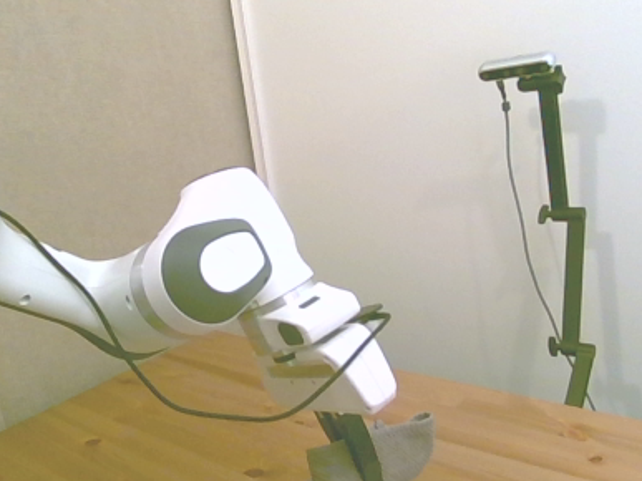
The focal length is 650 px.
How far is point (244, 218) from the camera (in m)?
0.586
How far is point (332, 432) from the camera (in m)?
0.662
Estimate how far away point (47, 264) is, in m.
0.562
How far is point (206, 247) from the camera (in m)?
0.532
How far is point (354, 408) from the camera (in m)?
0.588
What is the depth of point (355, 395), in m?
0.572
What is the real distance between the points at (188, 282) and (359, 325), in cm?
15.9
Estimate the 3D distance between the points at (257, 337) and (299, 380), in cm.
6.9
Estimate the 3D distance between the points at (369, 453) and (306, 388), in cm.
9.0
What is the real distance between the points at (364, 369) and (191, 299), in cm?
16.0
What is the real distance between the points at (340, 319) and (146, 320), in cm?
16.6
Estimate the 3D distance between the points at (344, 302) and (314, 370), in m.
0.082
